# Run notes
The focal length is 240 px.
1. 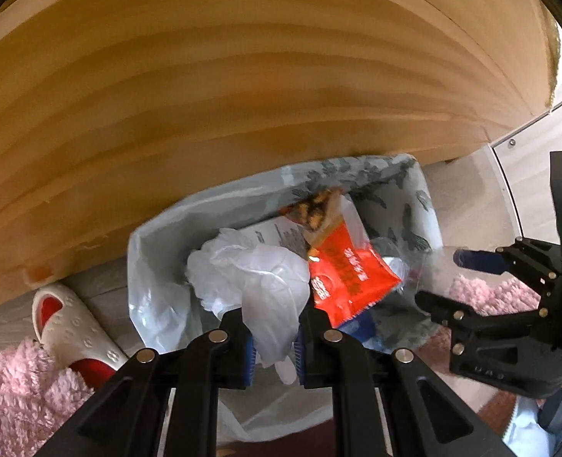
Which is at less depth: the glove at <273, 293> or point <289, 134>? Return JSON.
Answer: {"result": "glove at <273, 293>"}
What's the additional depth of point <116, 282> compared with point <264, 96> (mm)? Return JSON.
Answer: {"result_mm": 189}
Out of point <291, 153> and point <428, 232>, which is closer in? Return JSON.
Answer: {"result": "point <291, 153>"}
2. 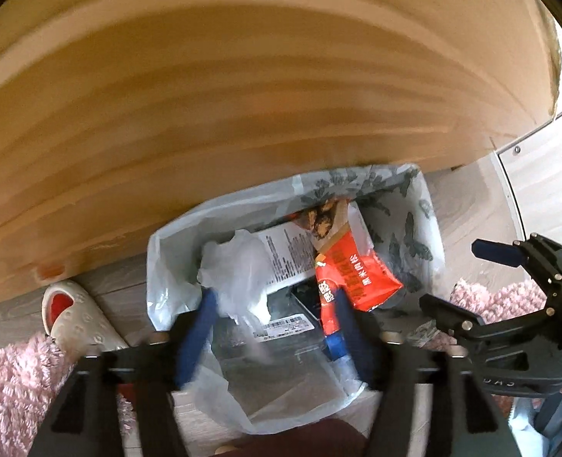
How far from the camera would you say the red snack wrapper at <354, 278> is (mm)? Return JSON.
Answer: {"result_mm": 195}
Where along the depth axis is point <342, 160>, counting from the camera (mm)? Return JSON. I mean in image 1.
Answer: {"result_mm": 183}
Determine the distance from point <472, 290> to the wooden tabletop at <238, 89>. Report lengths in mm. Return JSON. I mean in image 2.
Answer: {"result_mm": 395}
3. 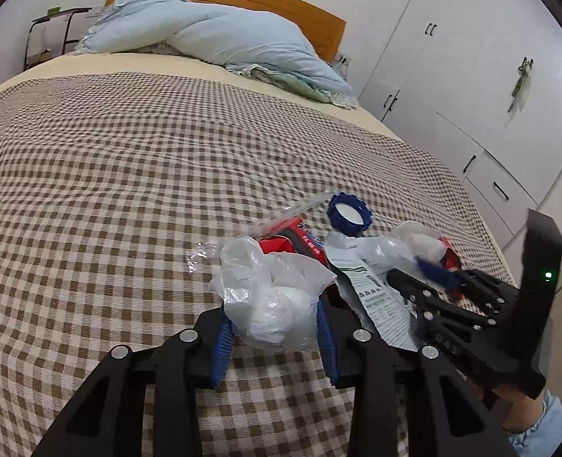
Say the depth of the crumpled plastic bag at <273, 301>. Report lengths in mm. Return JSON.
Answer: {"result_mm": 95}
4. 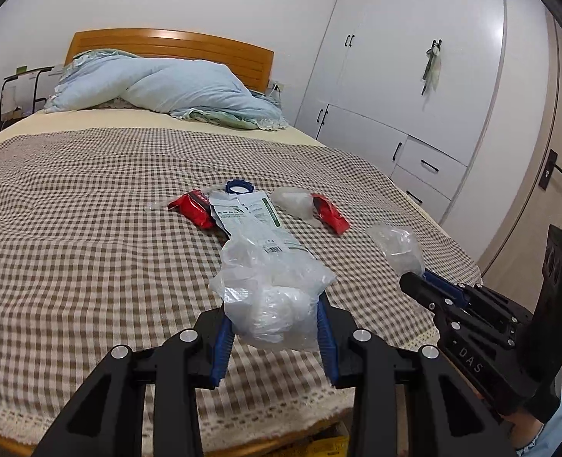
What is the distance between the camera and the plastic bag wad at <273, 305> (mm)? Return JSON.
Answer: {"result_mm": 93}
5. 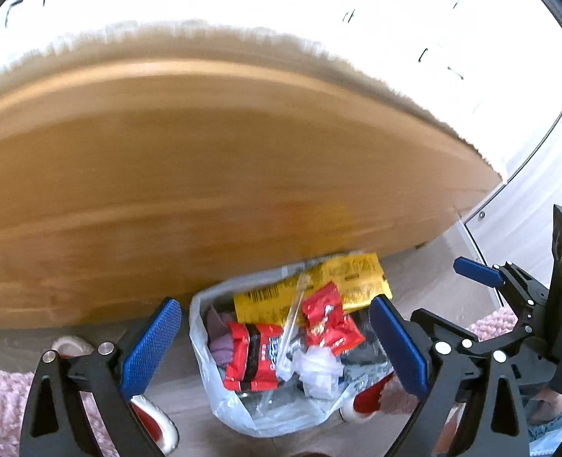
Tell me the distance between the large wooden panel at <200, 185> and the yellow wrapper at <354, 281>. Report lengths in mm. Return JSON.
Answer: {"result_mm": 255}
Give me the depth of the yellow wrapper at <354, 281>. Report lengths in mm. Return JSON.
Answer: {"result_mm": 314}
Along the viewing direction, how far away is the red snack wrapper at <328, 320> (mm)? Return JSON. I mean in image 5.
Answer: {"result_mm": 285}
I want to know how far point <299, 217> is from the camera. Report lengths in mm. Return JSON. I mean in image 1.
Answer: {"result_mm": 215}
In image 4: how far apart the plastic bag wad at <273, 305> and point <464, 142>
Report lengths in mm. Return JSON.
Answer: {"result_mm": 1309}
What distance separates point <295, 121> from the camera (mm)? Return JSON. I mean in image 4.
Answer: {"result_mm": 2214}
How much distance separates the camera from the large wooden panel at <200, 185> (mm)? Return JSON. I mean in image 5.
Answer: {"result_mm": 132}
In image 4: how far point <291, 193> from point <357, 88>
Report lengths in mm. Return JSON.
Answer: {"result_mm": 1538}
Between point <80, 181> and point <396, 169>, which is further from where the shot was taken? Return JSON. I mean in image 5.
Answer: {"result": "point <396, 169>"}
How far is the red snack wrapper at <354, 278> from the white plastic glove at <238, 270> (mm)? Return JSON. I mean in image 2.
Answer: {"result_mm": 107}
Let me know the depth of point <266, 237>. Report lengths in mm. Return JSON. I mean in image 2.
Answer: {"result_mm": 244}
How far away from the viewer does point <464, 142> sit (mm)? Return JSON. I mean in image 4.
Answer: {"result_mm": 874}
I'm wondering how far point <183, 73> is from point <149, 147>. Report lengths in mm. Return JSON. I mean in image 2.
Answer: {"result_mm": 38}
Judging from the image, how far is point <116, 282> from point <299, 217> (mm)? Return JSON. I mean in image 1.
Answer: {"result_mm": 273}
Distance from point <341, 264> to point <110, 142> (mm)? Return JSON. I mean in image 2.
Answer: {"result_mm": 186}
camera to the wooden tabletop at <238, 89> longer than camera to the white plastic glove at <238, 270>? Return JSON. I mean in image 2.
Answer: {"result": false}
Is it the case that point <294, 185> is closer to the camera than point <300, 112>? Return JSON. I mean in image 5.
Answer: {"result": false}
